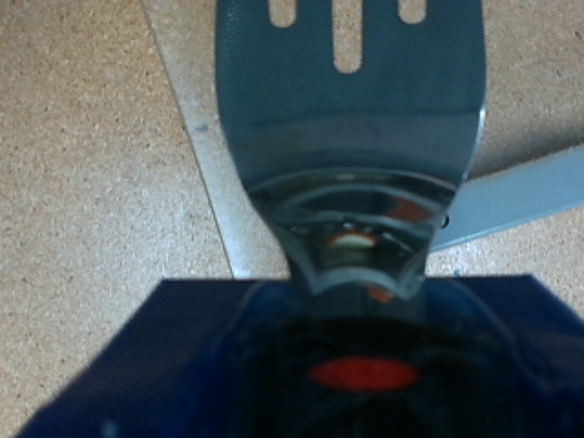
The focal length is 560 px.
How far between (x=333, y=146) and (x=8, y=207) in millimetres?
247

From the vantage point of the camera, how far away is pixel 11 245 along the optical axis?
0.295 metres

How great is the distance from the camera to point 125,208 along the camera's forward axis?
0.291 meters

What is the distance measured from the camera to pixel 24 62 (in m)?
0.292

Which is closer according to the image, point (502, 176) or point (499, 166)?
point (502, 176)

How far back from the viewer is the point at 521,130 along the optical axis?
28.1cm

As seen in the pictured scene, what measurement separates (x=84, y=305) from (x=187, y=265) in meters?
0.058

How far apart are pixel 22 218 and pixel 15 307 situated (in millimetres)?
47

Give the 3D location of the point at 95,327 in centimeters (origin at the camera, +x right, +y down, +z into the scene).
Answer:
(-10.7, 5.7, 29.2)

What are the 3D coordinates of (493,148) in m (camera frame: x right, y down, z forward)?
(0.096, -0.035, 0.281)

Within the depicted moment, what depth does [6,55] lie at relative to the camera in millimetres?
292

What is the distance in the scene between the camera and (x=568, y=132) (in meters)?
0.280

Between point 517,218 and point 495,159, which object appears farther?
point 495,159

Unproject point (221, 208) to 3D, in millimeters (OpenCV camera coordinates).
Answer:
(-34, -4, 238)

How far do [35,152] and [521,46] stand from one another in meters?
0.253

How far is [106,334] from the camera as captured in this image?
29.2 cm

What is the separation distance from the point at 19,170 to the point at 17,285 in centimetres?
6.0

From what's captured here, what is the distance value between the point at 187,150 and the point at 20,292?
0.377 feet

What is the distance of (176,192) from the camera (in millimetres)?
289

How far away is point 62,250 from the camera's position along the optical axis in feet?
0.962

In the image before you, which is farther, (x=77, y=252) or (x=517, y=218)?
(x=77, y=252)
